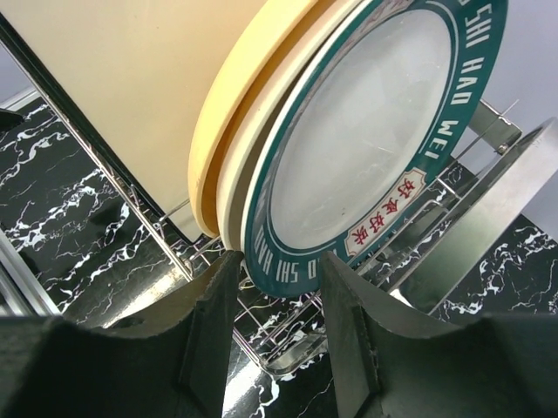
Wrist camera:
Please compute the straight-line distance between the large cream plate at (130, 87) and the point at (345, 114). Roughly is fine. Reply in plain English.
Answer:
A string stretched from the large cream plate at (130, 87) to the point at (345, 114) would measure 10 cm.
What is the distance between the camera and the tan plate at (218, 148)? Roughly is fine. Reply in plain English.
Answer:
In this image, the depth of the tan plate at (218, 148) is roughly 12 cm.
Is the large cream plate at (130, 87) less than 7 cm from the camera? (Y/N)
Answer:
N
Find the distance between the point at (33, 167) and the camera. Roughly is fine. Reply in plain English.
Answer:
From where the picture was taken, the point at (33, 167) is about 62 cm away.
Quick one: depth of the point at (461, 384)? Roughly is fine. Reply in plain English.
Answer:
From where the picture was taken, the point at (461, 384) is about 4 cm away.
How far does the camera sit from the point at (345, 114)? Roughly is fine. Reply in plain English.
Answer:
The range from the camera to the point at (345, 114) is 18 cm.
